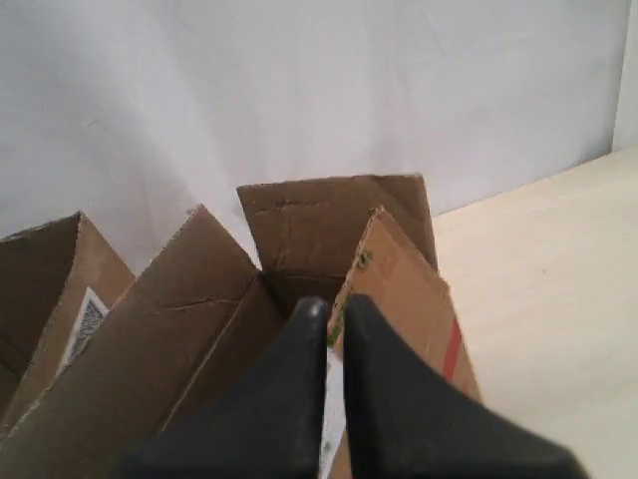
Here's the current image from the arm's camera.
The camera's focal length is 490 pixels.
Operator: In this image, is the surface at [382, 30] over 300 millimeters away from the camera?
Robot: Yes.
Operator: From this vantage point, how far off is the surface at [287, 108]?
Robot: 50.5 centimeters.
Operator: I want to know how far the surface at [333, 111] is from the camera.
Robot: 51.6 centimeters.
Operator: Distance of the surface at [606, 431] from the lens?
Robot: 37.6 centimeters.
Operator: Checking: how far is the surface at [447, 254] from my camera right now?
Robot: 56.6 centimeters.
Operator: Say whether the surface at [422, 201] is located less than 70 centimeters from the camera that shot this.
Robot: Yes.
